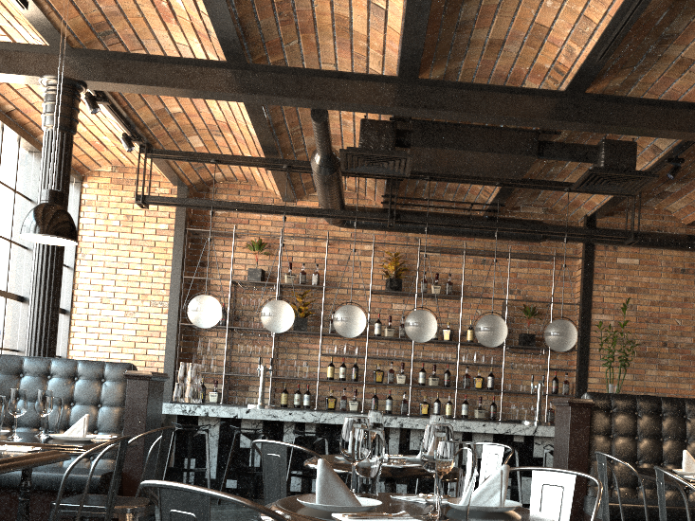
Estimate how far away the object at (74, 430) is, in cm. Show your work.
Edge pixels: (49, 437), (88, 414)
Real size ≈ 23.3 cm
Apparent size = √((88 - 49)² + (437 - 414)²) = 45 px
Focal length ≈ 840 px
Depth = focal length × real size / apparent size = 840 × 23.3 / 45 = 434.9 cm
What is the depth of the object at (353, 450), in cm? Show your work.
Edge pixels: (356, 418), (356, 492)
Real size ≈ 21.9 cm
Apparent size = 492 - 418 = 74 px
Depth = focal length × real size / apparent size = 840 × 21.9 / 74 = 248.6 cm
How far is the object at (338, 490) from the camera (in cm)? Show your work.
Edge pixels: (318, 459), (380, 505)
Real size ≈ 21.0 cm
Apparent size = √((380 - 318)² + (505 - 459)²) = 77 px
Depth = focal length × real size / apparent size = 840 × 21.0 / 77 = 229.1 cm
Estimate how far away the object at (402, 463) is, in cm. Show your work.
Edge pixels: (382, 464), (421, 462)
Real size ≈ 18.4 cm
Apparent size = √((421 - 382)² + (464 - 462)²) = 39 px
Depth = focal length × real size / apparent size = 840 × 18.4 / 39 = 396.3 cm
